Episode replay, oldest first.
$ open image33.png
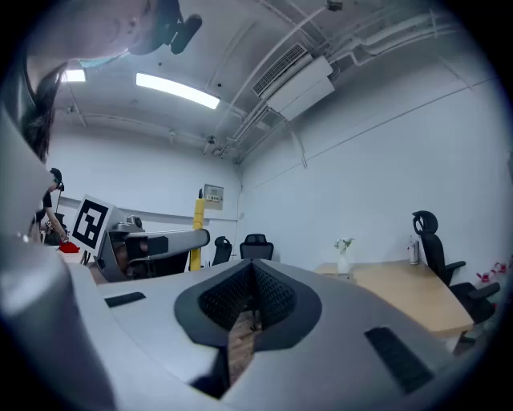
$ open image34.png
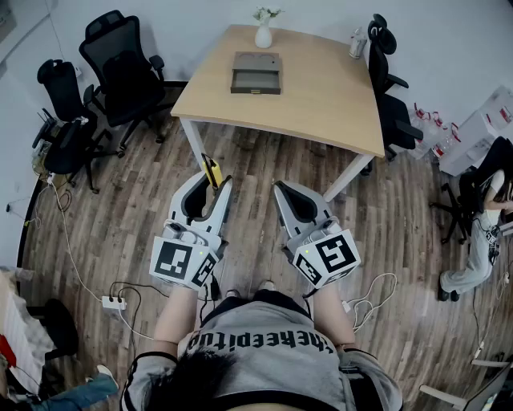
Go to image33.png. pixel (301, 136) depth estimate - 1.77 m
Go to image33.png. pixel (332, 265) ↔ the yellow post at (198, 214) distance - 1.47 m
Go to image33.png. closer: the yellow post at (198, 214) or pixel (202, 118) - the yellow post at (198, 214)
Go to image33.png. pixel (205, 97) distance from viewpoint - 1.31 m
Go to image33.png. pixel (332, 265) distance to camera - 1.08 m
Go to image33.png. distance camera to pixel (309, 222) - 1.50 m
